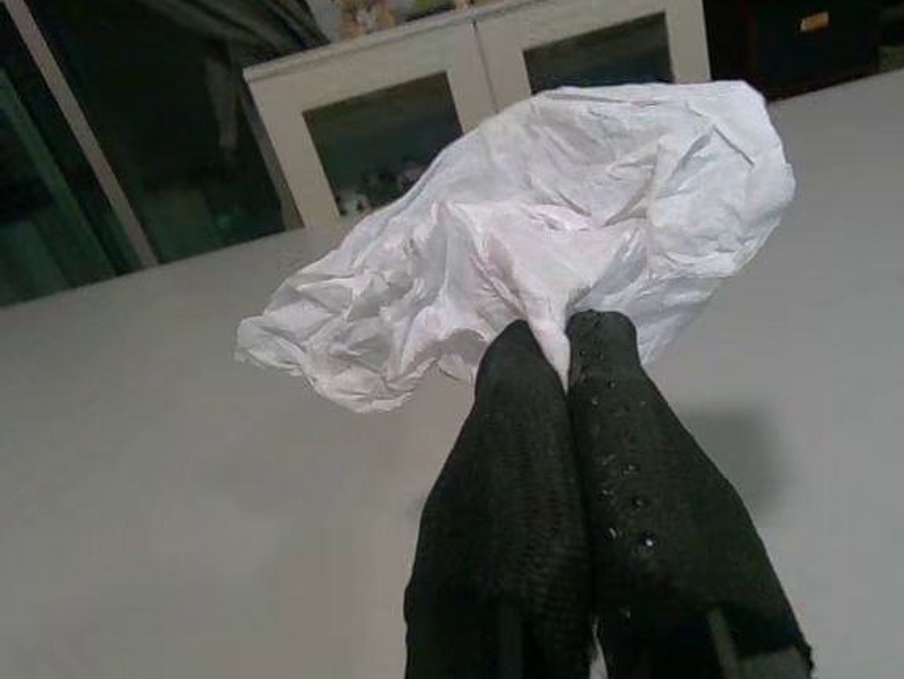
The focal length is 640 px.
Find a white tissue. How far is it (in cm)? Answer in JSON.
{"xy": [627, 197], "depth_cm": 12.3}
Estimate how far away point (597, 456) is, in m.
0.067
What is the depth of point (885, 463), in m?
0.221
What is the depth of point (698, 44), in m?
0.966
